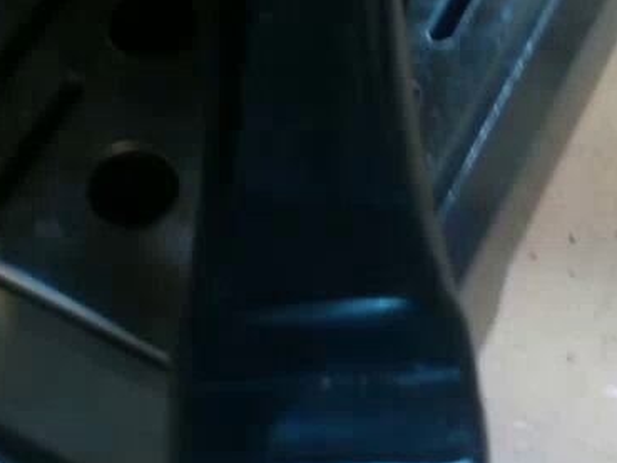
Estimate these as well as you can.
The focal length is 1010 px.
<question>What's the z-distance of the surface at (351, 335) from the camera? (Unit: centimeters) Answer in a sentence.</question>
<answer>The surface at (351, 335) sits about 8.5 centimetres away.</answer>
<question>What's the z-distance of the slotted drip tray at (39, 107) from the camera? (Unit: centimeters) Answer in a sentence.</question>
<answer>The slotted drip tray at (39, 107) sits about 21.4 centimetres away.</answer>
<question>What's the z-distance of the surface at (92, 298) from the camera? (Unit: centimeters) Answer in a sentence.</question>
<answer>The surface at (92, 298) sits about 19.4 centimetres away.</answer>
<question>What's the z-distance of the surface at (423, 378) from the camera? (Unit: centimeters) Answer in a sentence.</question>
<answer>The surface at (423, 378) sits about 8.3 centimetres away.</answer>
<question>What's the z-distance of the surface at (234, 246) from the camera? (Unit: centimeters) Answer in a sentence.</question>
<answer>The surface at (234, 246) sits about 9.0 centimetres away.</answer>
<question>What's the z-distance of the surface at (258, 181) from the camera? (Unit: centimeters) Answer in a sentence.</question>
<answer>The surface at (258, 181) sits about 9.4 centimetres away.</answer>
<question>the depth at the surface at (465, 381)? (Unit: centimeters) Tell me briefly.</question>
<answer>Around 8.2 centimetres.</answer>
